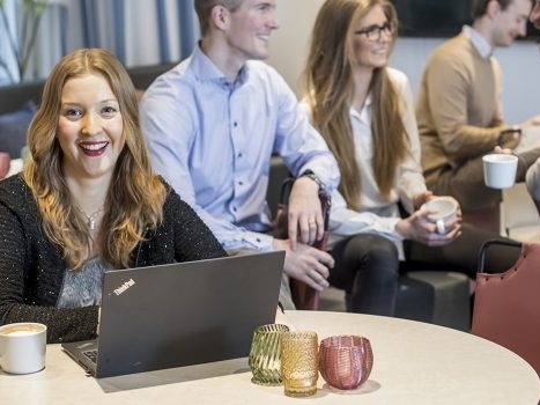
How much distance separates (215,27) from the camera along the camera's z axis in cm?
348

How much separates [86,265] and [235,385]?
647 millimetres

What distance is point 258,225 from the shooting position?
3.59 m

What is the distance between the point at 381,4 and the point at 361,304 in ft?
3.36

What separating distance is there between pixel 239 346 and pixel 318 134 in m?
1.56

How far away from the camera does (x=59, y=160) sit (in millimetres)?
2628

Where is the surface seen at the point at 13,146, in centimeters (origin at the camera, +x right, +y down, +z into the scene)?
(-113, -25, 541)

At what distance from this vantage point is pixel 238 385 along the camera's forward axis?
2064mm

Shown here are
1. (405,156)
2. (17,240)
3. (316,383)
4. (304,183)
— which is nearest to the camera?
(316,383)

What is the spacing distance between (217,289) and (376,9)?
2.11 meters

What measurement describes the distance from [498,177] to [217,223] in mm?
797

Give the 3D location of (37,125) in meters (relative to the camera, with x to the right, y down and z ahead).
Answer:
(-0.49, -0.16, 2.60)

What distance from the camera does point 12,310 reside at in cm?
236

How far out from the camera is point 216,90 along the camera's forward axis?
349 centimetres

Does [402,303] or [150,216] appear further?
[402,303]

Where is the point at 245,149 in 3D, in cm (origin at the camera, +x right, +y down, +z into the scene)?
(-7, -15, 352)

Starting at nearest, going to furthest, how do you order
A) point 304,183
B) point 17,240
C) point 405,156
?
point 17,240
point 304,183
point 405,156

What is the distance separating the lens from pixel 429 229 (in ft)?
11.6

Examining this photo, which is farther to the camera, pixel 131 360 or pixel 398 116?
pixel 398 116

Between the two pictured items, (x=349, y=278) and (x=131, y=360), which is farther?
(x=349, y=278)

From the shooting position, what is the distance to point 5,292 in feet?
7.90

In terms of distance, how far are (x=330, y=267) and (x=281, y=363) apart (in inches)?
58.3

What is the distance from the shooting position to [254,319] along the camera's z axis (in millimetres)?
2181
